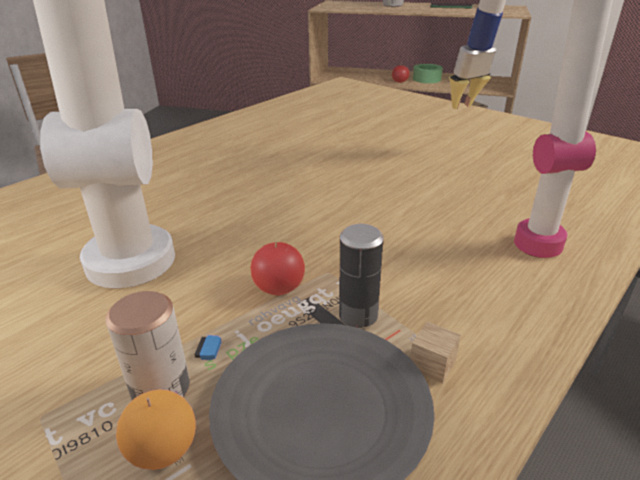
the can located at (360,274) depth estimate: 23.6 in
the plate located at (321,408) camera range: 21.3 in
distance from camera to the plug located at (208,347): 24.1 in
